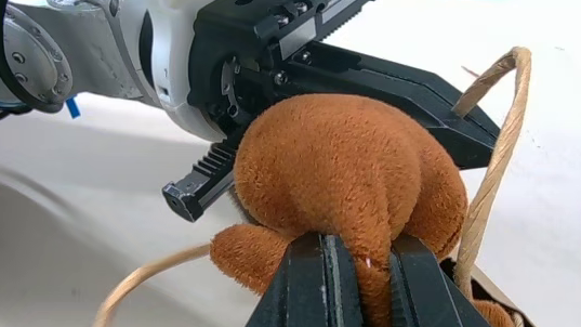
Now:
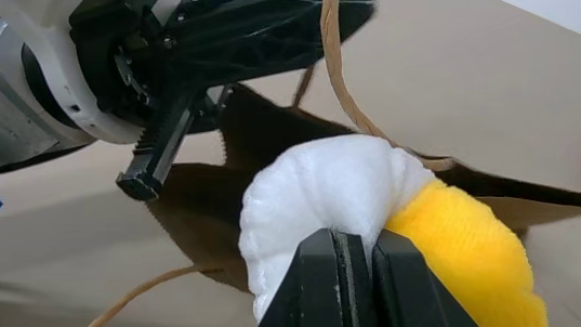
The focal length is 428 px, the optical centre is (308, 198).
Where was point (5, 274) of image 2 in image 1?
[55, 183]
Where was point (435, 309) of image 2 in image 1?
on the gripper
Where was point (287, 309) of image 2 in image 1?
on the gripper
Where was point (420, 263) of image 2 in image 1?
on the gripper
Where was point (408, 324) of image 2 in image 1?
on the gripper
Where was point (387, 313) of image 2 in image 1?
on the gripper
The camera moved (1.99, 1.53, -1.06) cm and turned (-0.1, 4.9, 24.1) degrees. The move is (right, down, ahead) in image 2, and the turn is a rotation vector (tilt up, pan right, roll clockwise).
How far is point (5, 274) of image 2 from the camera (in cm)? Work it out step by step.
Match in image 1: (55, 183)
Lens distortion: small
Corrected for the turn = (55, 183) rotated by (0.1, -4.9, -24.1) degrees = (21, 300)
Shift in y = 300 - 274 = 26 px
Pixels from centre = 300 - 198 = 102 px
Depth = (focal length * move down - pixels from centre * move ahead) / shift = (428 * 1.53 - 102 * (-1.06)) / 26 = (654.84 - (-108.12)) / 26 = 762.96 / 26 = 29.3 cm
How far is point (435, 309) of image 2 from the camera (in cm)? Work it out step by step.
Match in image 1: it moves with the camera, so can't triangulate
Estimated depth ≈ 6.5 cm
